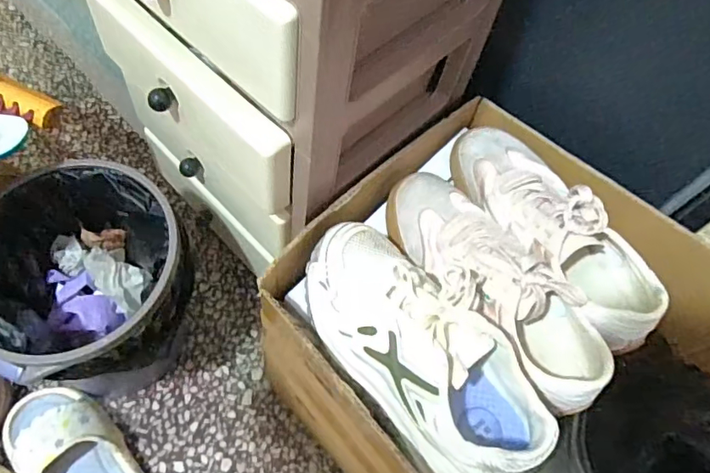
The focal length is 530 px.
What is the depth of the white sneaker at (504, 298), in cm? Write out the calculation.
Edges: (402, 179), (602, 390)
True size across the line of sight ≈ 26.4 cm
Size in pixels = √((602 - 402)² + (390 - 179)²) = 291 px
Distance from the camera = focal length · true size / size in pixels = 530 · 26.4 / 291 = 48.1 cm
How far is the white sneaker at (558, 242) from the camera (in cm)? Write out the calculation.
Edges: (468, 129), (655, 328)
True size across the line of sight ≈ 26.3 cm
Size in pixels = √((655 - 468)² + (328 - 129)²) = 273 px
Distance from the camera = focal length · true size / size in pixels = 530 · 26.3 / 273 = 51.1 cm
